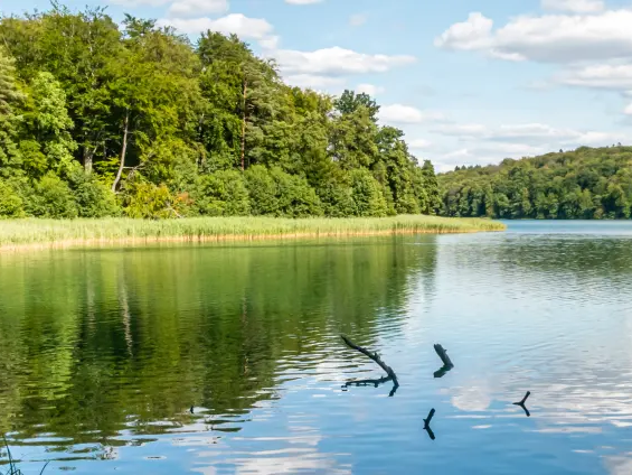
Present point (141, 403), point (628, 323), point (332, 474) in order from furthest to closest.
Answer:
1. point (628, 323)
2. point (141, 403)
3. point (332, 474)

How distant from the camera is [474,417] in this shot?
445 inches

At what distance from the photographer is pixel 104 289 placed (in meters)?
26.8

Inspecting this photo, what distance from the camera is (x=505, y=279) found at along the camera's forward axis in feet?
100

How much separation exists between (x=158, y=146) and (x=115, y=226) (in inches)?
750

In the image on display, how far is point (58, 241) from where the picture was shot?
5125 cm

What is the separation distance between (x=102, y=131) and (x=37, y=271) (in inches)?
1630

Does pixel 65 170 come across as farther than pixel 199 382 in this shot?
Yes

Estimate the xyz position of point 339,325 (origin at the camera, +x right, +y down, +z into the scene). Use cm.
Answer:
(47, 174, 1949)

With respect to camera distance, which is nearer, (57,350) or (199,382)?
(199,382)

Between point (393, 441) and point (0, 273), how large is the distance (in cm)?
2449

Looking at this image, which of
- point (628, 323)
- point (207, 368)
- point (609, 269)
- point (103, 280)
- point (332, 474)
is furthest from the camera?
point (609, 269)

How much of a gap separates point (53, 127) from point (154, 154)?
930 centimetres

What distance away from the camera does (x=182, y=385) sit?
43.4 feet

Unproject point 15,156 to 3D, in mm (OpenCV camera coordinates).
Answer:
(-18729, -5060, 62687)

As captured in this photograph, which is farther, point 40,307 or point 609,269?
point 609,269

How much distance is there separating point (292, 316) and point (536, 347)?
19.9 ft

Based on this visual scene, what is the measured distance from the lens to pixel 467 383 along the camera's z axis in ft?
43.7

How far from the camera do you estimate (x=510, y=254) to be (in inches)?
1779

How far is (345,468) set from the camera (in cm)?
933

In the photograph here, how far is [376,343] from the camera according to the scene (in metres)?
17.1

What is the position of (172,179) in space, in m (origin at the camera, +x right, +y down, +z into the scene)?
(-10.52, -4.25, 73.48)

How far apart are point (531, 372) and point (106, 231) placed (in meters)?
43.7
